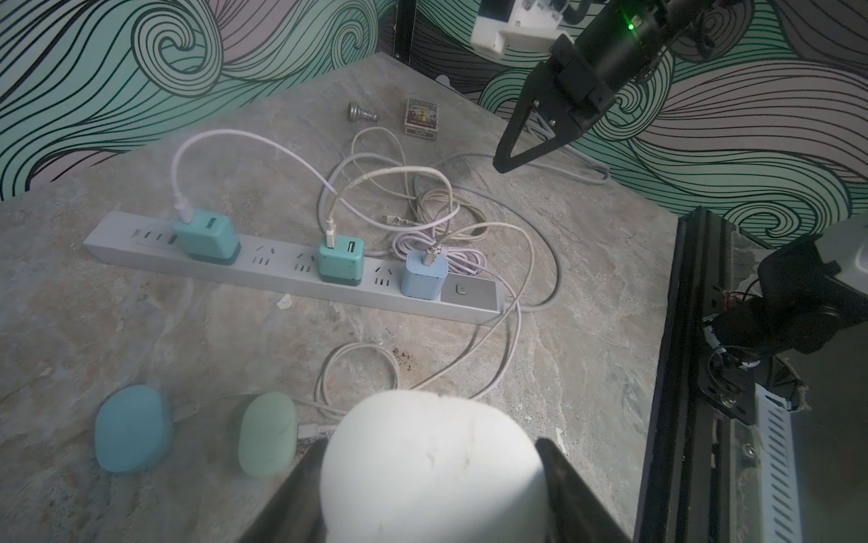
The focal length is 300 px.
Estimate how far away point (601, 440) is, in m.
0.316
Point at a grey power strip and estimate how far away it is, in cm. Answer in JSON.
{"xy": [291, 277], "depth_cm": 31.5}
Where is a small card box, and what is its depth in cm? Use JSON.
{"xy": [422, 117], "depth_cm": 54.5}
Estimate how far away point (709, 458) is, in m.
0.325
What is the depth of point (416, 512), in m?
0.069
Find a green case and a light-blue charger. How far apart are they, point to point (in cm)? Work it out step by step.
Green case: pixel (267, 432), depth ≈ 24.4 cm
Light-blue charger: pixel (425, 277), depth ≈ 29.8 cm
Offset across the image ≈ 17.1 cm
Depth offset = 29.8 − 24.4 = 5.4 cm
Straight-line distance = √(offset across the image² + depth offset²) = √(17.1² + 5.4²) = 17.9 cm
